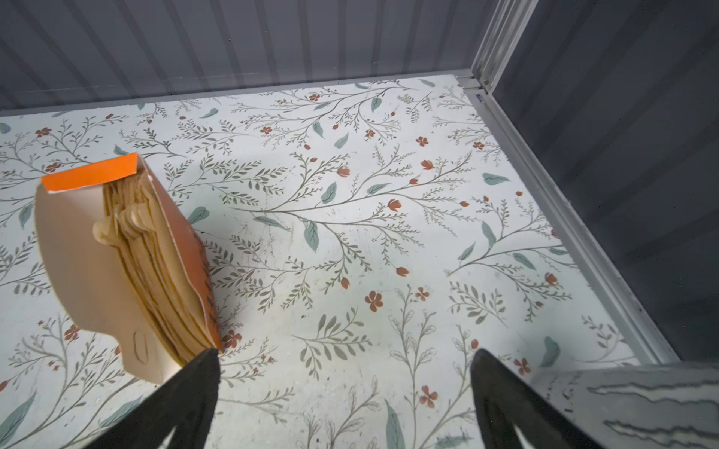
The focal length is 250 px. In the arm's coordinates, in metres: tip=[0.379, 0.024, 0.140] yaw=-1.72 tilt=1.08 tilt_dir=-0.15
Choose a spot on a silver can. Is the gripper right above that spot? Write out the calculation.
Silver can: at (637, 404)
Going straight down, the gripper lands at: (342, 385)
Error right in the picture ~ 0.143 m
Error up in the picture ~ -0.013 m
Picture right, in the arm's axes = (cos(yaw), sin(yaw)) = (cos(-1.72), sin(-1.72)) = (-0.149, -0.989)
Picture up, in the arm's axes = (-sin(yaw), cos(yaw)) = (0.989, -0.149)
Move = error right * picture right + error up * picture up = 0.143 * (-0.149, -0.989) + (-0.013) * (0.989, -0.149) = (-0.034, -0.139) m
New position = tip + move = (0.379, 0.024) + (-0.034, -0.139) = (0.345, -0.115) m
Length of the move = sqrt((-0.034)**2 + (-0.139)**2) = 0.143 m
Lined up (within 0.02 m)? 0.143 >= 0.02, so no
